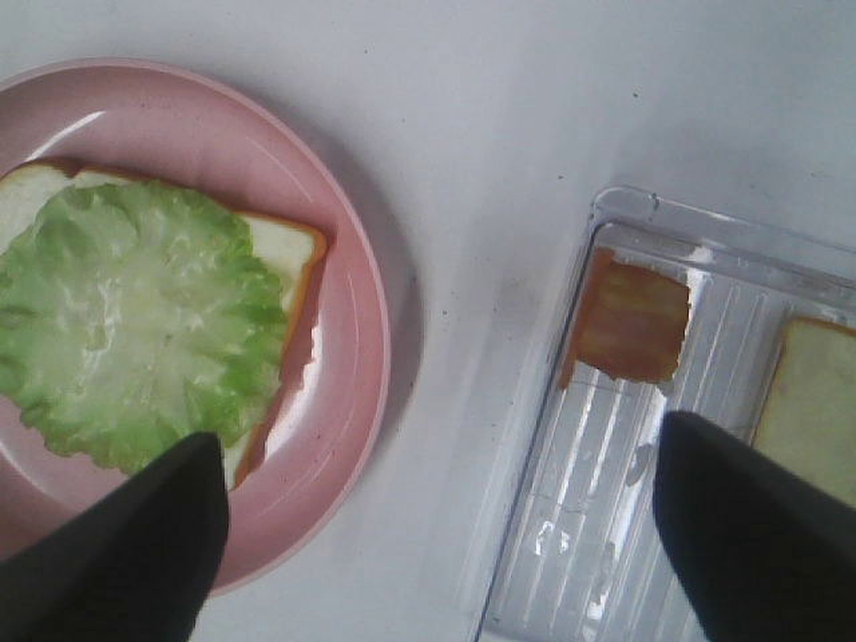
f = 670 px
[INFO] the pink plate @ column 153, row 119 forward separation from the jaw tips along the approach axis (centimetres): 18.5
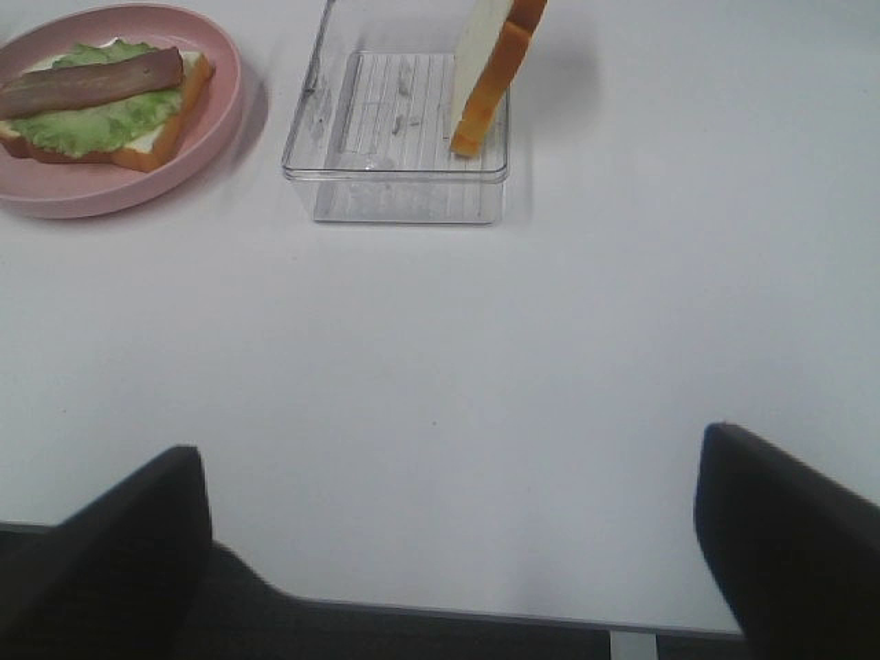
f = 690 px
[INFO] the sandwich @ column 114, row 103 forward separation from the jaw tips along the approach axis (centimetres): 37.4
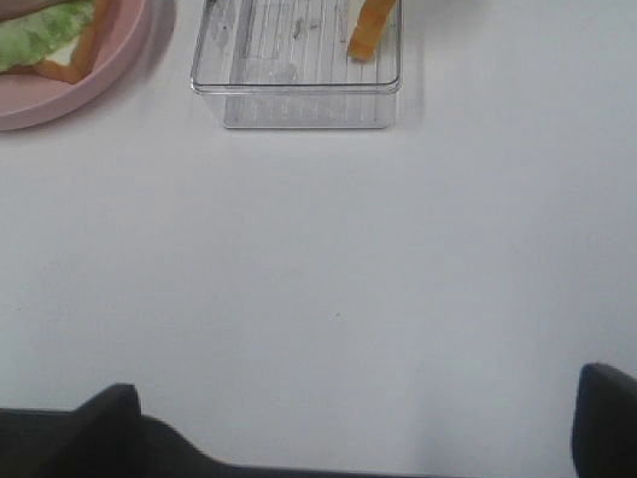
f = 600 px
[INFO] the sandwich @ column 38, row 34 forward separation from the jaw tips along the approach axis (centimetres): 34.8
